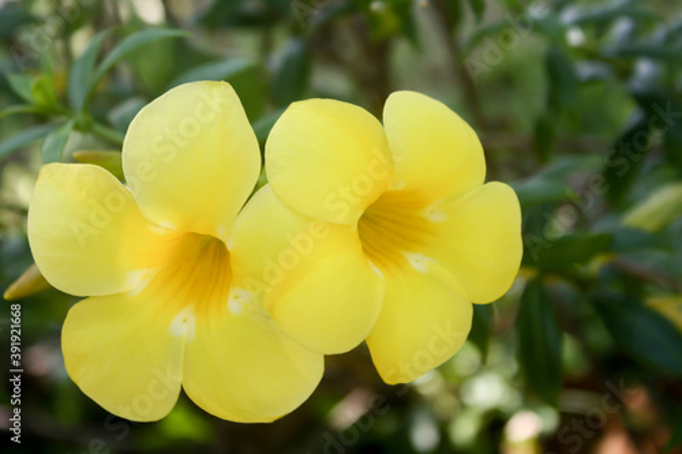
Query: Please report the distance between the lens and the flower petal seen at (307, 274). No need to be exact.
Result: Around 9 inches.
Query: Does the spot at (37, 212) appear deeper in the image than the green leaf seen at (539, 342)? Reply YES or NO.
Result: NO.
Query: Measure the straight-line distance from the flower petal seen at (307, 274) to the green leaf seen at (539, 342). No need to be exact.
Result: Around 6 inches.
Query: Need depth of the yellow flower seen at (168, 267) from the camera. No need to be exact.
Result: Around 11 inches.
Query: Is it the flower center seen at (193, 274) or the spot at (675, 122) that's farther from the camera?
Result: The spot at (675, 122).
Query: What's the range from the camera to the spot at (313, 374)? No need to be exact.
Result: Around 10 inches.
